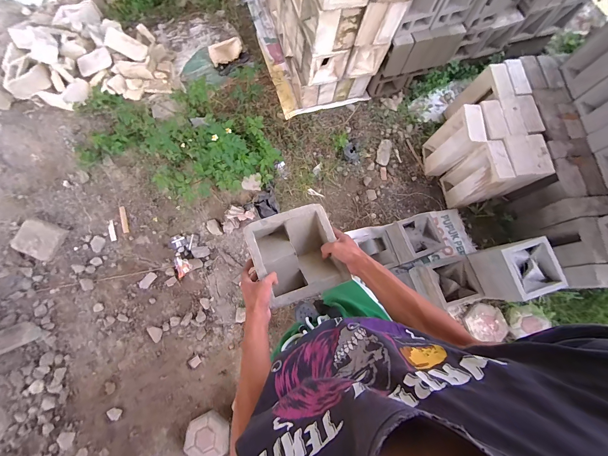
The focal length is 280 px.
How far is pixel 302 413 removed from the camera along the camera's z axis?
0.918 ft

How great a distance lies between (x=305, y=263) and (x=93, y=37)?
187.1 centimetres

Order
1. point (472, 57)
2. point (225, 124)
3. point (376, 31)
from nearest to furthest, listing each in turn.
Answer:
1. point (376, 31)
2. point (225, 124)
3. point (472, 57)

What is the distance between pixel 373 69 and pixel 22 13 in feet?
7.256

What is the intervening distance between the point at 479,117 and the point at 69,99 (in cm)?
214.3

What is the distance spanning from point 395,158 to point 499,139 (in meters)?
0.533

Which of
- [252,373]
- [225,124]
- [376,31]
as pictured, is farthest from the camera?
[225,124]

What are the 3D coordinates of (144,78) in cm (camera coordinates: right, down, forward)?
(-93.2, -87.3, 161.3)

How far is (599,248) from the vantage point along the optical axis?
1.173 metres

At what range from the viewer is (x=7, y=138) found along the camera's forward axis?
1.482m

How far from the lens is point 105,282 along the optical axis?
1557 mm

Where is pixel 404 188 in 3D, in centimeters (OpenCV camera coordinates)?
(60.3, -23.5, 165.2)

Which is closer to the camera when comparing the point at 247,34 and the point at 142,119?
the point at 142,119

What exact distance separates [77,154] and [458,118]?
2073 millimetres

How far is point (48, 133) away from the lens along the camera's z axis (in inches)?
59.89

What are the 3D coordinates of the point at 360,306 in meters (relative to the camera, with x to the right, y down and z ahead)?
(0.130, 0.180, 0.632)

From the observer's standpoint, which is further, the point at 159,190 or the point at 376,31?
the point at 159,190

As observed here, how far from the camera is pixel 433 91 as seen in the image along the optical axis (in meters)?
1.720

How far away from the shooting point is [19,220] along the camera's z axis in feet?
5.013

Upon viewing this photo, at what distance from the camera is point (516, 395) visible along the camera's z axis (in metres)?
0.211

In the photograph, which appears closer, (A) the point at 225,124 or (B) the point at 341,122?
(A) the point at 225,124

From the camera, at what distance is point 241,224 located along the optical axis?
1571mm

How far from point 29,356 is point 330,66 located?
2.129m
